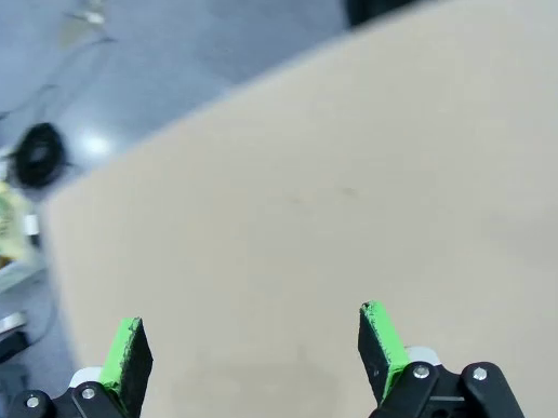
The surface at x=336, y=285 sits 387 mm from the camera.
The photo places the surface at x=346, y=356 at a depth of 360 mm.
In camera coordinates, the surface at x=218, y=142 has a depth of 469 mm.
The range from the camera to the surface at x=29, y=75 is 2074 mm.
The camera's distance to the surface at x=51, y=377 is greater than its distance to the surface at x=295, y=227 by 995 mm.
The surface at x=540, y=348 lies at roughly 320 mm from the camera.
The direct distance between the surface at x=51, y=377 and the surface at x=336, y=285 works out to 1614 mm.
